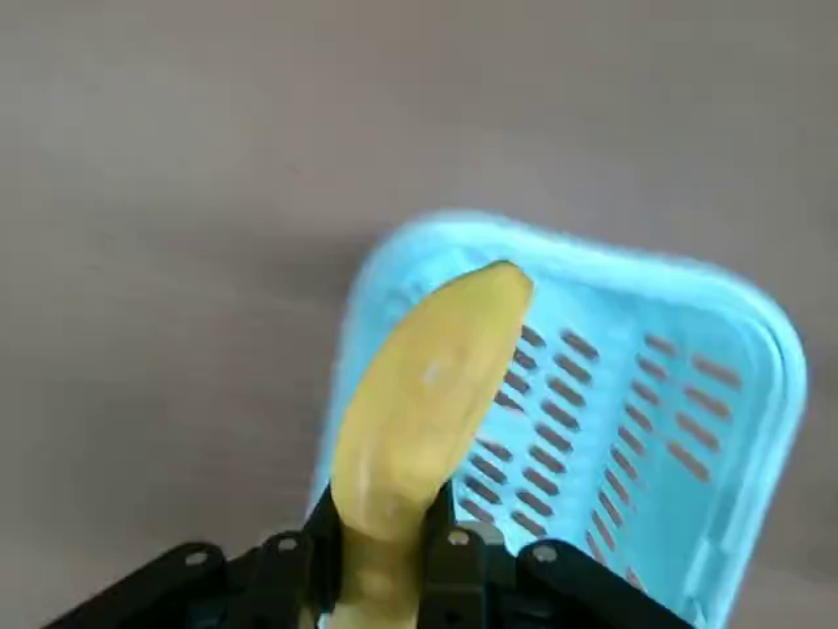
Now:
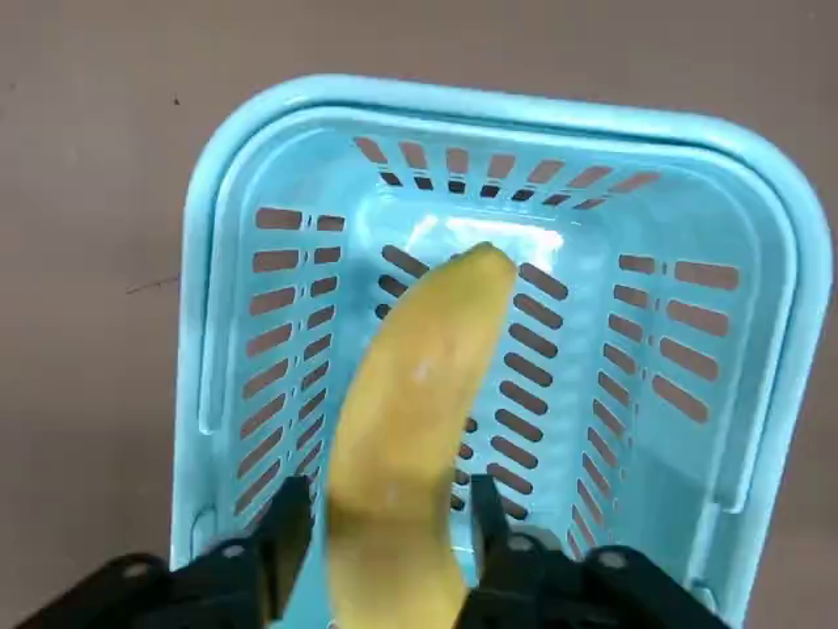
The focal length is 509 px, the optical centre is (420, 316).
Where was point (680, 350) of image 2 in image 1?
[689, 424]
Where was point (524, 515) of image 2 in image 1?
[543, 534]
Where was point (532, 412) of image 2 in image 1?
[558, 449]
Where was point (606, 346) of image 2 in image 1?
[628, 405]
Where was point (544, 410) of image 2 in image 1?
[568, 450]
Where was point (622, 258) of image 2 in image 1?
[647, 336]
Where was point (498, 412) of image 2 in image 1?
[529, 446]
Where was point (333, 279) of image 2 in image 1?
hidden
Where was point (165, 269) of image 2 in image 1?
[262, 302]
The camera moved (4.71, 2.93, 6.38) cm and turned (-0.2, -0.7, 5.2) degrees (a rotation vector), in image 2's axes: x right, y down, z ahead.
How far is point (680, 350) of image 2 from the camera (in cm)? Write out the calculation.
In image 1: (689, 424)
Lens distortion: small
With the camera's turn undone = (689, 424) rotated by (0.2, 0.7, -5.2) degrees = (706, 398)
Shift in y = 398 - 350 = 48 px
Pixels from centre = 398 - 316 = 82 px
Depth = (focal length · move down - pixels from centre · move ahead) / shift = (509 · 2.93 - 82 · 6.38) / 48 = (1491.37 - 523.16) / 48 = 968.21 / 48 = 20.2 cm
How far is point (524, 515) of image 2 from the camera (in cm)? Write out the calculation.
In image 1: (543, 534)
Lens distortion: small
With the camera's turn undone = (543, 534) rotated by (0.2, 0.7, -5.2) degrees = (569, 520)
Shift in x = 569 - 524 = 45 px
Pixels from centre = 569 - 420 = 149 px
Depth = (focal length · move right - pixels from centre · move ahead) / shift = (509 · 4.71 - 149 · 6.38) / 45 = (2397.39 - 950.62) / 45 = 1446.77 / 45 = 32.2 cm
